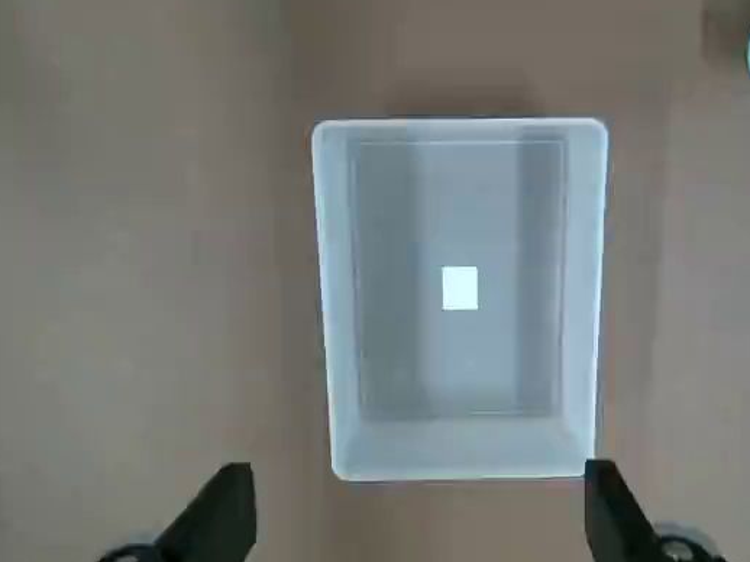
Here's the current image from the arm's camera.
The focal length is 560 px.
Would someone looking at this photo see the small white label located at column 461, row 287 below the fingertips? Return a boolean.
False
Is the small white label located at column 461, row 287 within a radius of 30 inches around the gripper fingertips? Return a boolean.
True
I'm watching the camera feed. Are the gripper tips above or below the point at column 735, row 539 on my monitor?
Above
